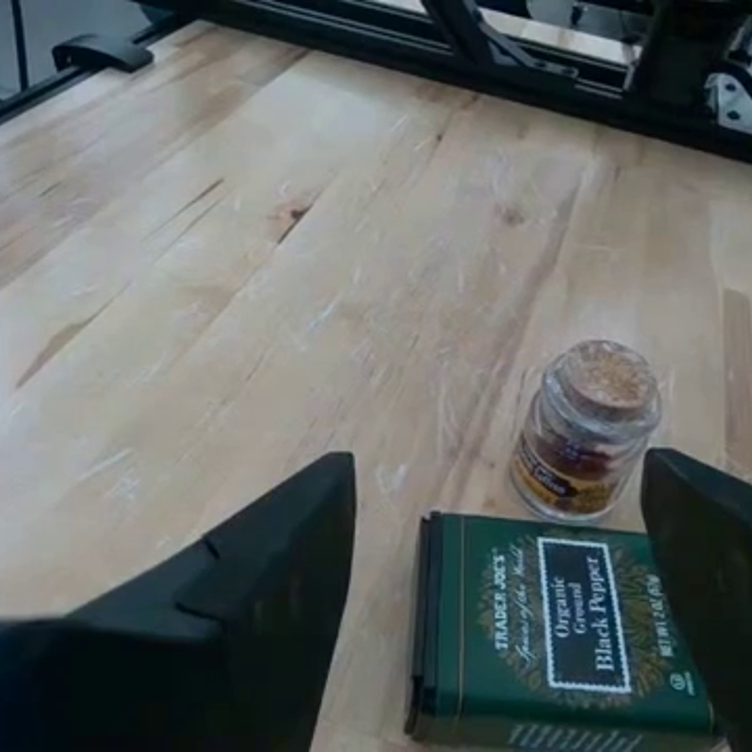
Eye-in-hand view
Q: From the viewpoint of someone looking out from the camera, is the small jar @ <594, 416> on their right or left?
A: right
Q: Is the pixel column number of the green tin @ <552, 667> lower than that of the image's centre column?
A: no
